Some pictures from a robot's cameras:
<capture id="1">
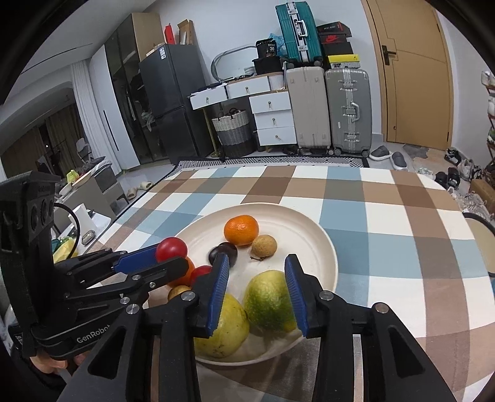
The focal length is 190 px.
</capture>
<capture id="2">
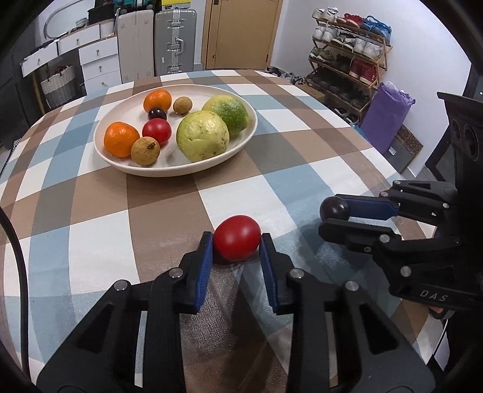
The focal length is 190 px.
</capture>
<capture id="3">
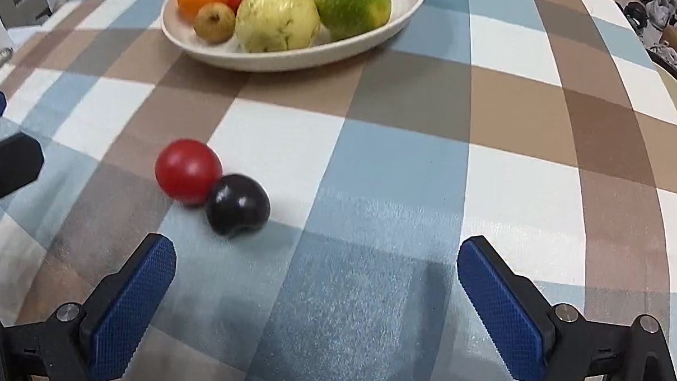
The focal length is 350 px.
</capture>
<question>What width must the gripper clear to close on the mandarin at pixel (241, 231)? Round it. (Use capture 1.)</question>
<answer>About 5 centimeters, judging by the image.</answer>
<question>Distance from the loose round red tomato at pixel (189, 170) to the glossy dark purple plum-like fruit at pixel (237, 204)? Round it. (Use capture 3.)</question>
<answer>Straight line: 3 centimeters.</answer>
